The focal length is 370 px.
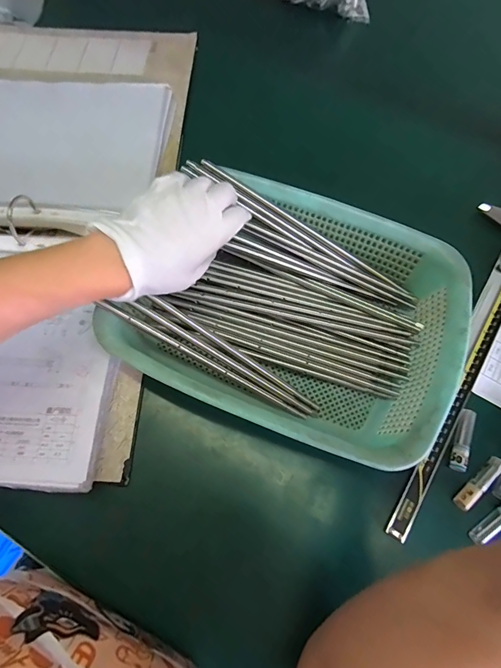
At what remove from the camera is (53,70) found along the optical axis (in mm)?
518

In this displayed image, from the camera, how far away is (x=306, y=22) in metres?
0.574

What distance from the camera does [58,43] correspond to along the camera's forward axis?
1.758 ft

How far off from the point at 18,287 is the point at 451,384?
12.74 inches

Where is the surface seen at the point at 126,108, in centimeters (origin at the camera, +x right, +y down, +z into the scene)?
(-16.3, -29.6, 48.4)

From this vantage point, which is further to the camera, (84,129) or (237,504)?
(84,129)

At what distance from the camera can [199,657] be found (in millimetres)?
301

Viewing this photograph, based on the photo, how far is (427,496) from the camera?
332 mm

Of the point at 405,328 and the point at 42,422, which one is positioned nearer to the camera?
the point at 42,422

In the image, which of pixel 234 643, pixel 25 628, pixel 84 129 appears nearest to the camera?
pixel 25 628

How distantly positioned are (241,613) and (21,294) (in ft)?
1.009

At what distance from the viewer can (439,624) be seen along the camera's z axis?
7.28 inches

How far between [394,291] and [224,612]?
0.335m

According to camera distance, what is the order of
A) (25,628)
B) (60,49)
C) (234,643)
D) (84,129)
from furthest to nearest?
(60,49)
(84,129)
(234,643)
(25,628)

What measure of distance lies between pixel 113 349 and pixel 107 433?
0.308ft

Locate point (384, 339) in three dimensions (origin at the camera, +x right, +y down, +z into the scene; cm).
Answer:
(13.0, 0.6, 35.9)

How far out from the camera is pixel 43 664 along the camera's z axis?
0.200 m

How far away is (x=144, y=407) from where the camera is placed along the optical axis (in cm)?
36.3

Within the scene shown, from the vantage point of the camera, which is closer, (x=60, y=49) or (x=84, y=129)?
(x=84, y=129)

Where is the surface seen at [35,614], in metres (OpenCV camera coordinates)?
(-0.128, 0.167, 0.219)

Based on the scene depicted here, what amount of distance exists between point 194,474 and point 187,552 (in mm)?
66

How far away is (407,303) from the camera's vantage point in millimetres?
379
